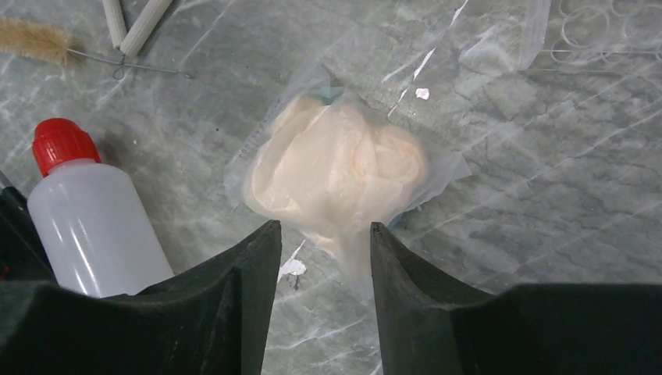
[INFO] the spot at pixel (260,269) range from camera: 11.0cm.
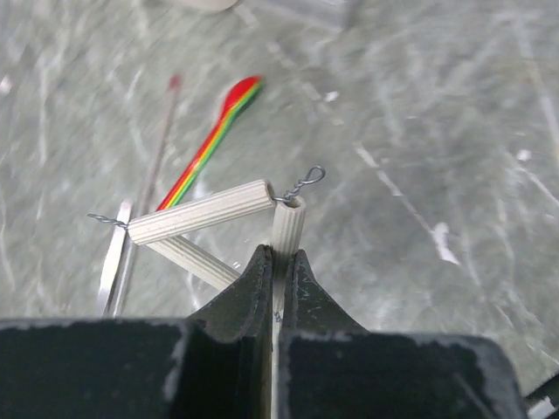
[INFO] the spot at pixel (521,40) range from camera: 25.5cm.
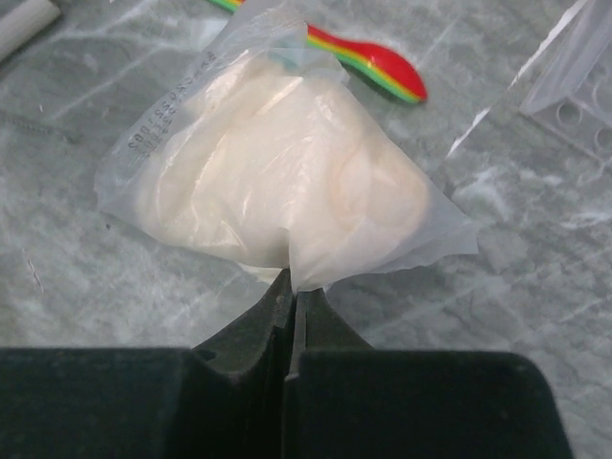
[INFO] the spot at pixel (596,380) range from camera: 17.8cm.
